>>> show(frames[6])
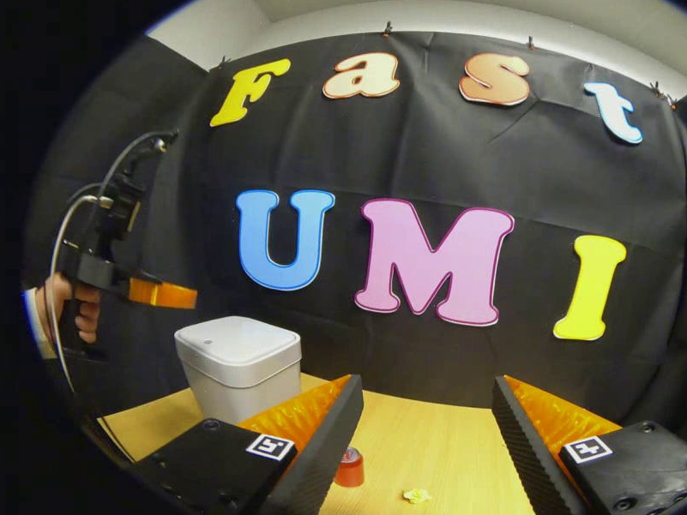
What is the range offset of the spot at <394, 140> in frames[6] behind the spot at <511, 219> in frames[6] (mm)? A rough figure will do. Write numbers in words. Ninety-nine millimetres.
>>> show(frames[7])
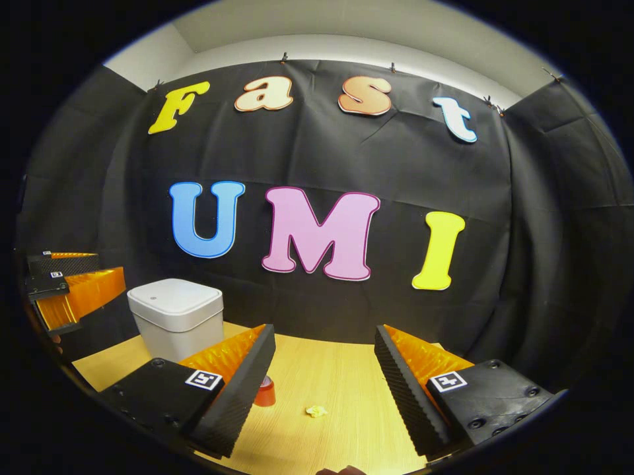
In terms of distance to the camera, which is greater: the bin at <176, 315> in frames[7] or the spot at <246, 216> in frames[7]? The spot at <246, 216> in frames[7].
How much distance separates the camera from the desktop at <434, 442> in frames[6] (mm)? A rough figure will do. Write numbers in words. Five hundred one millimetres.
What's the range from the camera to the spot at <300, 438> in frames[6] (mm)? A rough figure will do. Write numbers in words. Eighty-two millimetres.
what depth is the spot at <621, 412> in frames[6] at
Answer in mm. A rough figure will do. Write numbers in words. Three hundred ninety millimetres.
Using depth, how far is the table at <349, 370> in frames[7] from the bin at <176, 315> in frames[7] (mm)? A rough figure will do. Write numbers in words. Five hundred sixty-two millimetres.
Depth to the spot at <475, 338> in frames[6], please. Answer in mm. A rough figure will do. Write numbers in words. Five hundred eighty-six millimetres.
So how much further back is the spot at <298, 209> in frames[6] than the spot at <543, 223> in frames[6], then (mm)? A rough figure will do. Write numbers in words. Two hundred ten millimetres.
